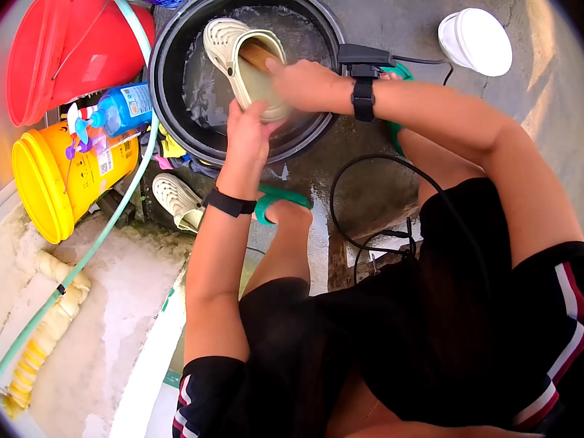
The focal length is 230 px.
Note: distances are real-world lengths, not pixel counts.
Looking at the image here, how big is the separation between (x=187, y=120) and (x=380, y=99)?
410 mm

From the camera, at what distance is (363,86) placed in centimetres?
22.0

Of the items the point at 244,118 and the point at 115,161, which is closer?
the point at 244,118

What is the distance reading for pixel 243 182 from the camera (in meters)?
0.318

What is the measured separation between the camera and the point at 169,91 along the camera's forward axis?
372mm

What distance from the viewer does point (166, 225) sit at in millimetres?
780

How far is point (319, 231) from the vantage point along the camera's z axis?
79.6 cm

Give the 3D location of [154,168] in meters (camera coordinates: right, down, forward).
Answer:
(-0.481, -0.176, 0.668)

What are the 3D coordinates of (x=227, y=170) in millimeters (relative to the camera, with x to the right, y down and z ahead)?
(-95, -71, 315)

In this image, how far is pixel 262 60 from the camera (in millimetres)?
336

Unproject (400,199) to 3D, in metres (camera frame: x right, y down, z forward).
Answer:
(0.358, -0.064, 0.674)

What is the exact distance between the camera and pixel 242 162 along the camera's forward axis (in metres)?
0.311

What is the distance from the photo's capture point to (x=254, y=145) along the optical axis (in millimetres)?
315

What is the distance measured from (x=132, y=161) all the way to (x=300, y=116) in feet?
1.818

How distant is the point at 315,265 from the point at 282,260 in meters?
0.461

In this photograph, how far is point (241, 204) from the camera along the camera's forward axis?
31.4 centimetres

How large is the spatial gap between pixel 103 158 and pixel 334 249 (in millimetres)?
743

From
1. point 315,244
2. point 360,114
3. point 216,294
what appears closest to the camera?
point 360,114

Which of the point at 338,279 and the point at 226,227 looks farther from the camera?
the point at 338,279

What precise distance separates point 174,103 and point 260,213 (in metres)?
0.373

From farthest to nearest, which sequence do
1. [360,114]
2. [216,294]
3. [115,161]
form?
[115,161]
[216,294]
[360,114]

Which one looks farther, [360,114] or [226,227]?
[226,227]

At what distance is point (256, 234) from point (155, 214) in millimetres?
415
